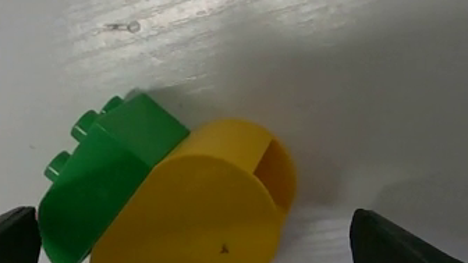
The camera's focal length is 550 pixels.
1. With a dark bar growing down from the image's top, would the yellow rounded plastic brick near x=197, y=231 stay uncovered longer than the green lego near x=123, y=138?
yes
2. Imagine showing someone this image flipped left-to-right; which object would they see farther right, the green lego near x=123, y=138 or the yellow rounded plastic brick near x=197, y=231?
the green lego
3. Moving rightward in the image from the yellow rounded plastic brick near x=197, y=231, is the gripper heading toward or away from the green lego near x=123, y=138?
away from
